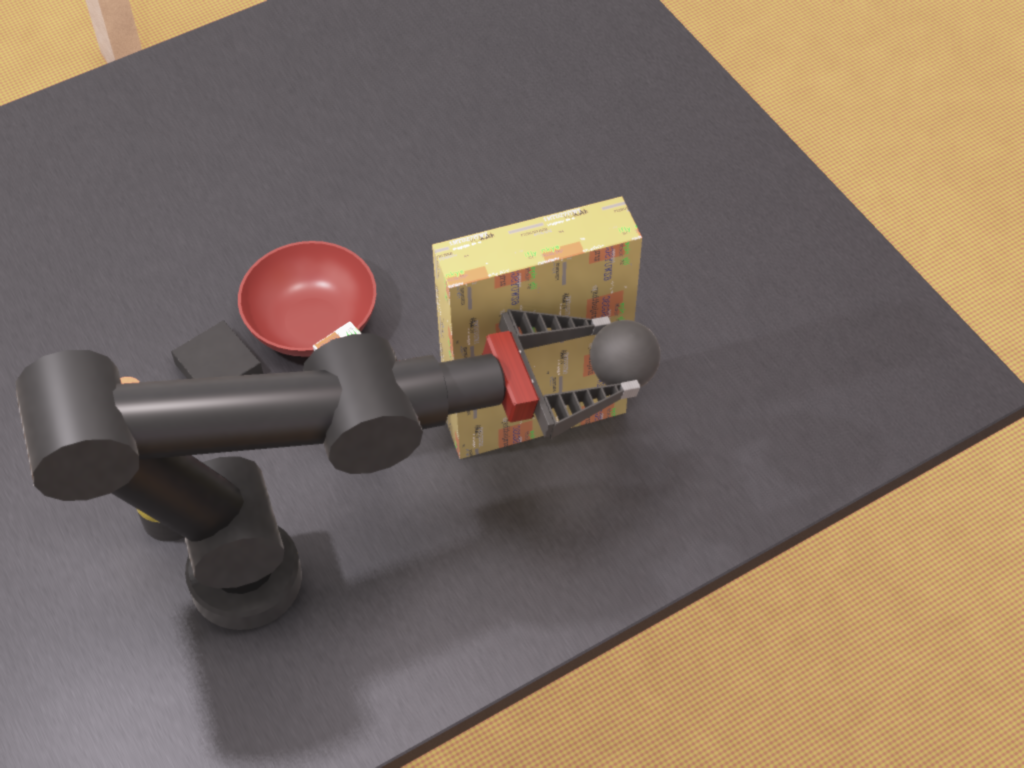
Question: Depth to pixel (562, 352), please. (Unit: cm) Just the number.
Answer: 160

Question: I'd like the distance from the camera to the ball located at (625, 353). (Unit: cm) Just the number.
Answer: 148

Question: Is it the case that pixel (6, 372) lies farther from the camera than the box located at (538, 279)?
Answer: yes

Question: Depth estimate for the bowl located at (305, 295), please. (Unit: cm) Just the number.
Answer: 182

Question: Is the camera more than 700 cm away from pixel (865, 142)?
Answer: no

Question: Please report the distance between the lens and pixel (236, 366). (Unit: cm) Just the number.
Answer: 174

